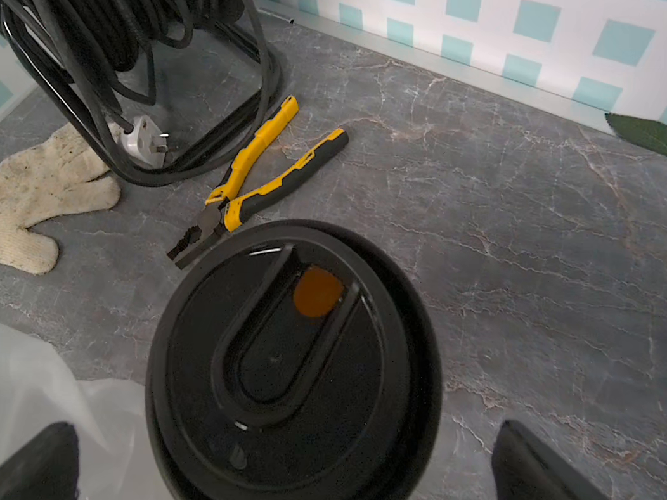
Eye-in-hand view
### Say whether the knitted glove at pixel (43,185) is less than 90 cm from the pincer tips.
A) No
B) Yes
B) Yes

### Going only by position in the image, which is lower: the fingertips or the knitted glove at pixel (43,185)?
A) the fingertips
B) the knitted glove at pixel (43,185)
A) the fingertips

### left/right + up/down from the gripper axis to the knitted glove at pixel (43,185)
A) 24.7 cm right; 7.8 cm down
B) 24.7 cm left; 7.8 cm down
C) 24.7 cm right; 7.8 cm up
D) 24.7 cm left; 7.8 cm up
B) 24.7 cm left; 7.8 cm down

